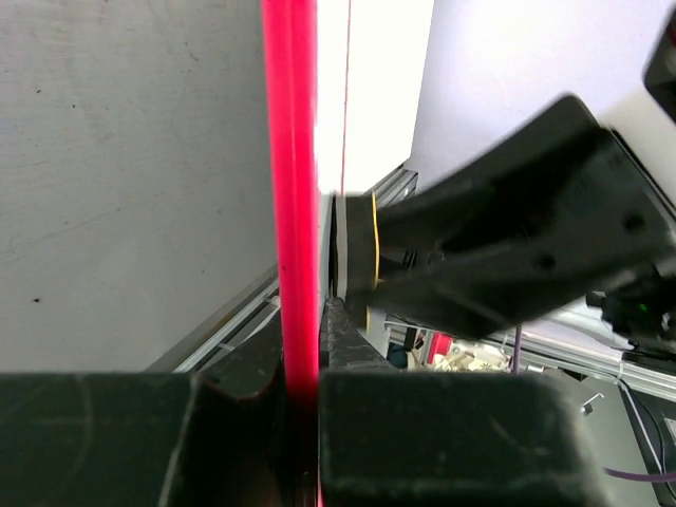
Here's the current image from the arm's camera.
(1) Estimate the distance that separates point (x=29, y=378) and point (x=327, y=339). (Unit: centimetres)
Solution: Close to 7 cm.
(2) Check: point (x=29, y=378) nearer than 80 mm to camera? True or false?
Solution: True
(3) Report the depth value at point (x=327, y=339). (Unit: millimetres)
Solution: About 100 mm from the camera.
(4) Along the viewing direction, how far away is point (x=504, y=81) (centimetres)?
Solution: Somewhere near 67 cm.
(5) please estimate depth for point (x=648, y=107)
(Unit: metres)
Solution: Maybe 0.17 m.
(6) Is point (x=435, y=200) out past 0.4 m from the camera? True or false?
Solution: False
